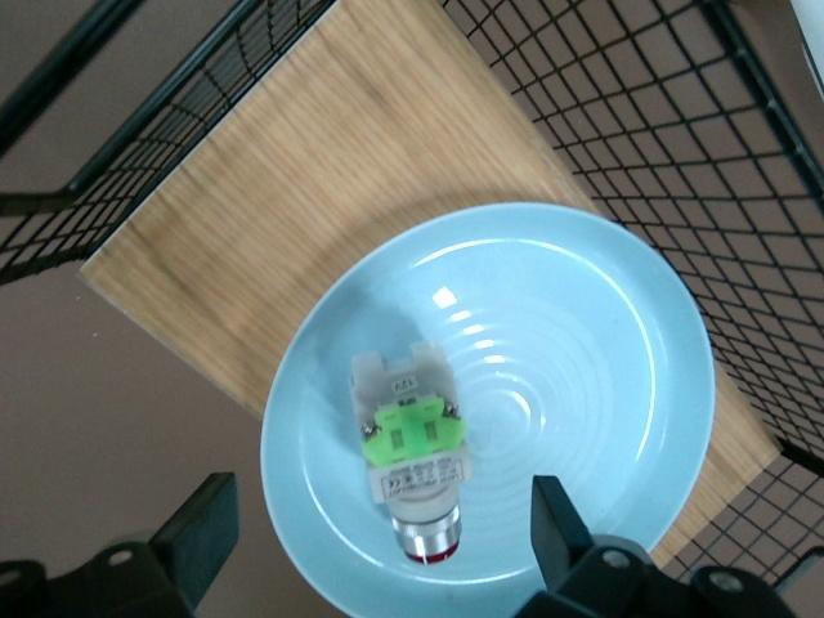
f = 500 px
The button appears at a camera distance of 17 cm.
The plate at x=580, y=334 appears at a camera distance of 21 cm.
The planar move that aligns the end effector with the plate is 8 cm to the right and 5 cm up.
